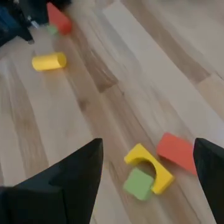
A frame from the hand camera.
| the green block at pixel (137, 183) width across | 1.3 inches |
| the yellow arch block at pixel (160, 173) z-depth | 9.7 inches |
